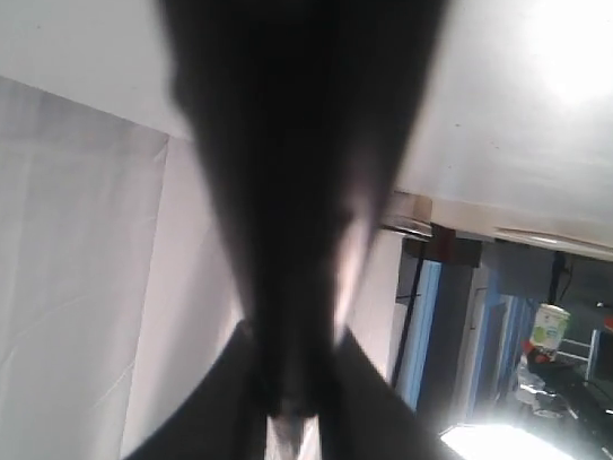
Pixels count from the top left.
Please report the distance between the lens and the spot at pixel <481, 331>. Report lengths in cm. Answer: 392.3 cm
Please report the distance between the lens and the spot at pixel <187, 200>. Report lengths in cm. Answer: 81.4 cm
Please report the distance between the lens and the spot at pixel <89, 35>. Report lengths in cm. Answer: 27.1 cm
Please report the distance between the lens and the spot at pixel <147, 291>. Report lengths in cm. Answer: 77.2 cm
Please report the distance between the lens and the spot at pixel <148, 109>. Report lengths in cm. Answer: 47.7 cm
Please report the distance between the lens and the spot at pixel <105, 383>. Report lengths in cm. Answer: 73.2 cm
